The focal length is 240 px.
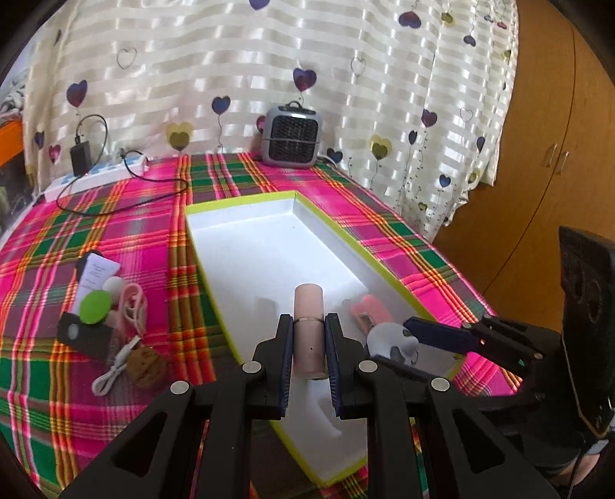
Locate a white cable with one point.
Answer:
(113,372)

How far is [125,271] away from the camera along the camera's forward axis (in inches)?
7.50

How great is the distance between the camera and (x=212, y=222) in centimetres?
26.4

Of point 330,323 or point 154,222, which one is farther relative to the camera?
point 154,222

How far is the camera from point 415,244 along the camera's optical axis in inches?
13.08

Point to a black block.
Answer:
(85, 338)

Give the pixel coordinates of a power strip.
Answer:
(96, 177)

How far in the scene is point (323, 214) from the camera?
0.27 meters

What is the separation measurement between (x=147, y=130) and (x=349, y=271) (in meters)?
0.51

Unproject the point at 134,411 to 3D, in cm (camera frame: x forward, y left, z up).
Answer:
(10.4, 11.8, -10.2)

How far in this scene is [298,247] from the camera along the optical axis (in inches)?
10.60

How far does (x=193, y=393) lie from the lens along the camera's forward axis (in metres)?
0.06

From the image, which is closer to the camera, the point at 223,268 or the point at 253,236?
the point at 223,268

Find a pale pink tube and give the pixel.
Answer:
[308,326]

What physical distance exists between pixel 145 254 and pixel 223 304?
0.378 feet

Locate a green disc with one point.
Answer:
(95,307)

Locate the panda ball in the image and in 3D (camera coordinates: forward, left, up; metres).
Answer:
[390,338], at (0.139, -0.053, -0.049)

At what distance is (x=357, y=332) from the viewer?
19.4 cm

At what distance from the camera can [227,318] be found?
18.2 cm

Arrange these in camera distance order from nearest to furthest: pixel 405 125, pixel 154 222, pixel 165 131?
pixel 154 222, pixel 165 131, pixel 405 125

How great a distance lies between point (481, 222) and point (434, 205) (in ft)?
0.78

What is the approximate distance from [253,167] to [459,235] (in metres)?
0.87

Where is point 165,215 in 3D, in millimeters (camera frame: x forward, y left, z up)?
(273, 189, 61)
